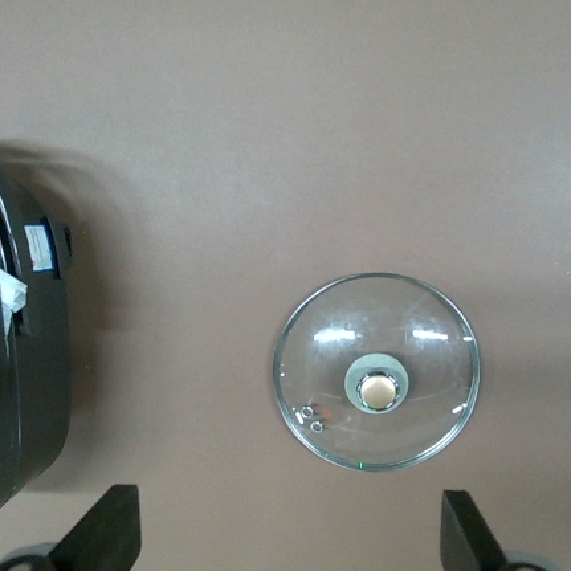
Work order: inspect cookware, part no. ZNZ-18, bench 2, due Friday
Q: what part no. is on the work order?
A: ZNZ-18
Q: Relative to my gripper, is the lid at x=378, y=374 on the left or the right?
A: right
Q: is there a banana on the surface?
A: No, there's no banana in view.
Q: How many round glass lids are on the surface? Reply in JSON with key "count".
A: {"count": 1}
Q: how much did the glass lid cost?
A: can't tell from the photo
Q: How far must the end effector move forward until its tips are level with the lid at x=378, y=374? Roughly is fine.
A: approx. 39 cm
